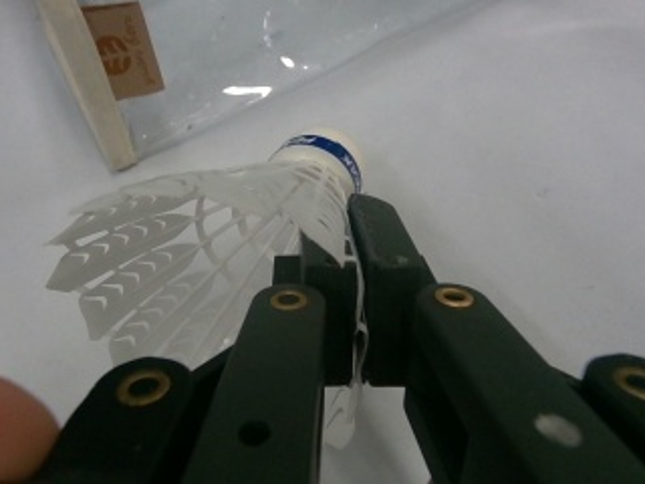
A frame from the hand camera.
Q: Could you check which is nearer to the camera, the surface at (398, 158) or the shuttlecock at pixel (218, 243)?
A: the shuttlecock at pixel (218, 243)
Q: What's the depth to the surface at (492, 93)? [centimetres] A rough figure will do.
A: approx. 17 cm
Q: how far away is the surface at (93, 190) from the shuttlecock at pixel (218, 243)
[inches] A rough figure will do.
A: approx. 3 in
